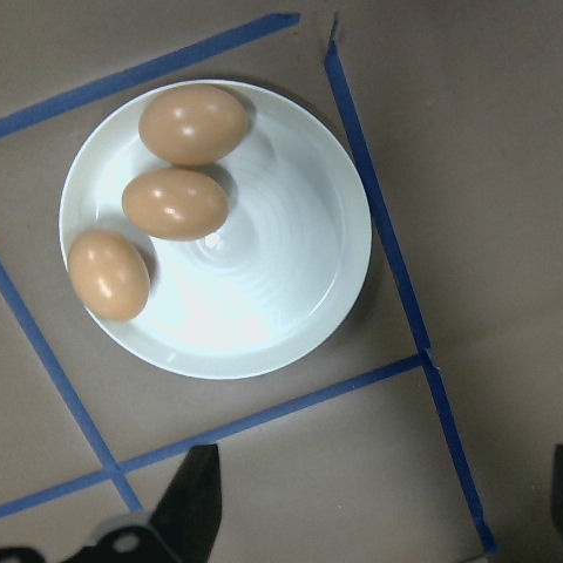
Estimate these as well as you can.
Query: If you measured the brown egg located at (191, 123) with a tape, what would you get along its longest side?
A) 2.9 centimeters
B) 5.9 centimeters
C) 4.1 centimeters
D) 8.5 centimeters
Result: B)
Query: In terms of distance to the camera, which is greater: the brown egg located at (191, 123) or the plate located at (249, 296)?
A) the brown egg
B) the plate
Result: B)
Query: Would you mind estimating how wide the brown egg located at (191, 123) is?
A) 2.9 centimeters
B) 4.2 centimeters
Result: B)
